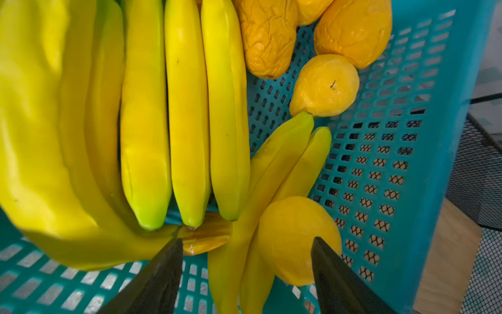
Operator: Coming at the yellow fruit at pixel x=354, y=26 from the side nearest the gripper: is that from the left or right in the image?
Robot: left
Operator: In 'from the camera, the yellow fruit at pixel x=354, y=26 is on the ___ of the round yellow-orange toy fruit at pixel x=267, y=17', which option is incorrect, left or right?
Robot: left
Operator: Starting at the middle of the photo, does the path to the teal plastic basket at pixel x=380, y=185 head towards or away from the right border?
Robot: towards
